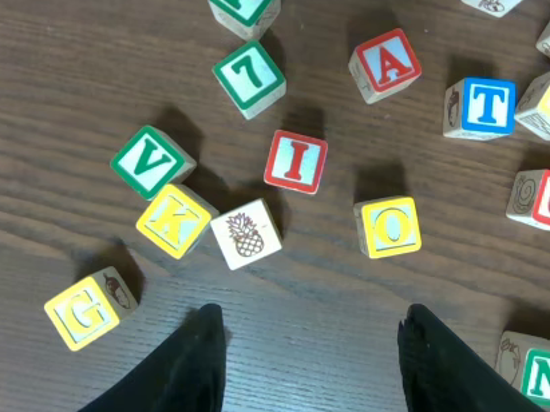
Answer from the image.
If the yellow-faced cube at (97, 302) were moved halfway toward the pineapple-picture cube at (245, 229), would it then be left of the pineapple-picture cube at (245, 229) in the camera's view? yes
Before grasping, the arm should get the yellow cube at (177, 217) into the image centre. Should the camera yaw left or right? left
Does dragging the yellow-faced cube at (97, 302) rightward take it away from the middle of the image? no
